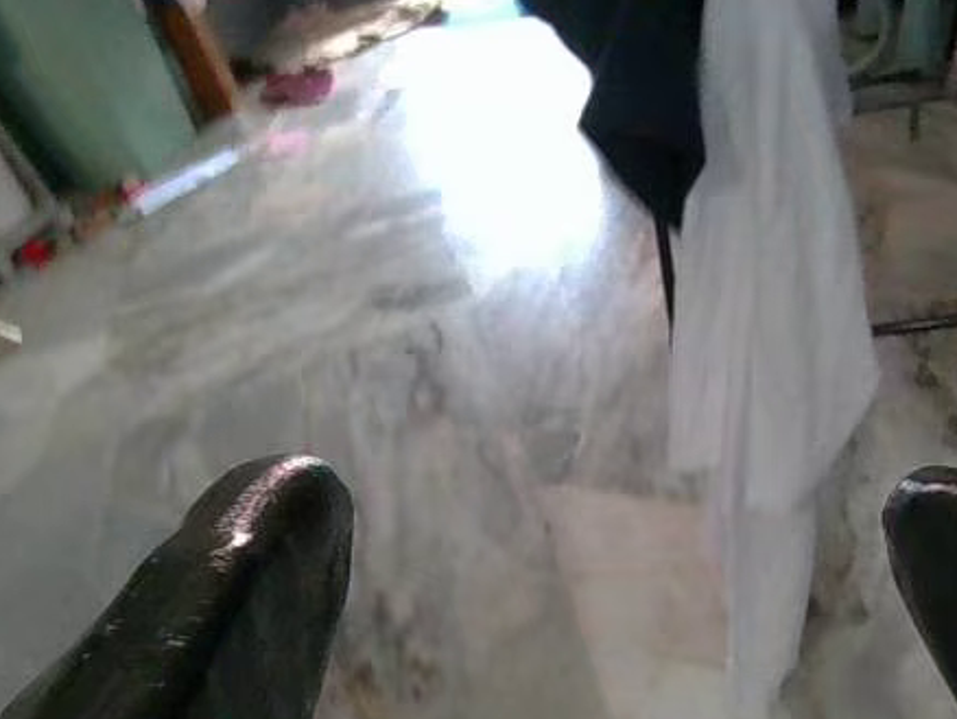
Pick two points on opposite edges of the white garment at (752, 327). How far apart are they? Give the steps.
Actual size ≈ 11.1 cm
Edges: (676, 327), (868, 327)
Size in the image = 868 − 676 = 192 px
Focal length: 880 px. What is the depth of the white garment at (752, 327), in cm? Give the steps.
Distance from the camera = focal length × actual size ÷ size in the image = 880 × 11.1 ÷ 192 = 50.9 cm
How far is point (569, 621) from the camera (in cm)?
99.2
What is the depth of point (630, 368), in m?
1.282
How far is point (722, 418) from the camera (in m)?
0.553
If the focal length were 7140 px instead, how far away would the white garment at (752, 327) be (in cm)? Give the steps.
Distance from the camera = focal length × actual size ÷ size in the image = 7140 × 11.1 ÷ 192 = 412.8 cm
